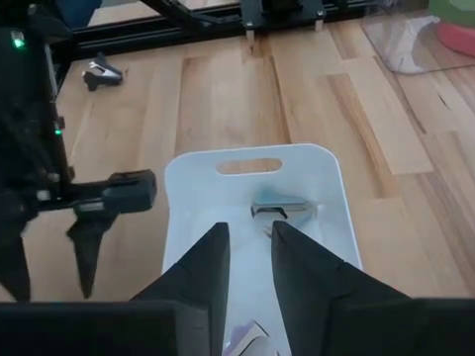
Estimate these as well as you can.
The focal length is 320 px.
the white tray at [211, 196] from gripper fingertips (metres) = 0.193
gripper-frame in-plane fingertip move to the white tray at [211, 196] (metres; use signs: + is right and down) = [-0.020, 0.064]
